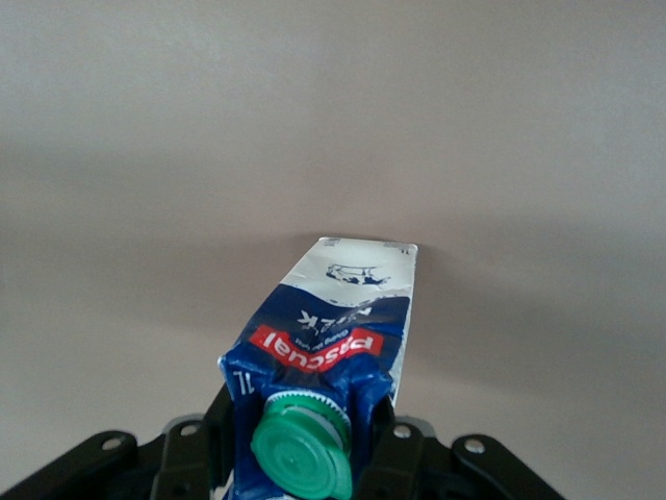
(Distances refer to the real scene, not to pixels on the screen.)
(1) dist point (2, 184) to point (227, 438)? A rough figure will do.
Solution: Roughly 0.37 metres.
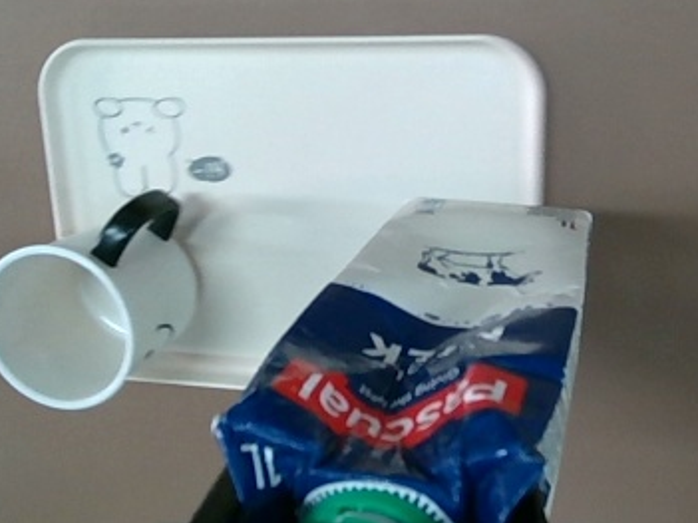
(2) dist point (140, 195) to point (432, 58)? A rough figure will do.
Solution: Roughly 0.18 metres.
